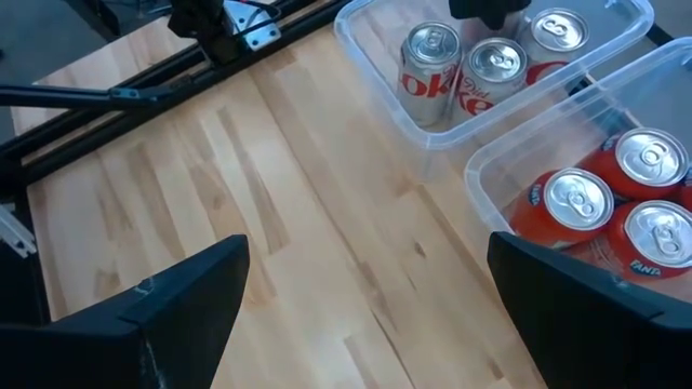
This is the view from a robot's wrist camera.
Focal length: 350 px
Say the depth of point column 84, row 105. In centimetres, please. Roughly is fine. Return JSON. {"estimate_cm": 43}
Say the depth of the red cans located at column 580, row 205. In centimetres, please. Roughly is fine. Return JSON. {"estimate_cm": 29}
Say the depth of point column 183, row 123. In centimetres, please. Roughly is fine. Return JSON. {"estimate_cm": 52}
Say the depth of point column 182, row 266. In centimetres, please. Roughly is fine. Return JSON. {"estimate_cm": 8}
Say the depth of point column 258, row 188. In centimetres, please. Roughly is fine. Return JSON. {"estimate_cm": 47}
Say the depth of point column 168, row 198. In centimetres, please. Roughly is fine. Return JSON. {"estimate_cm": 48}
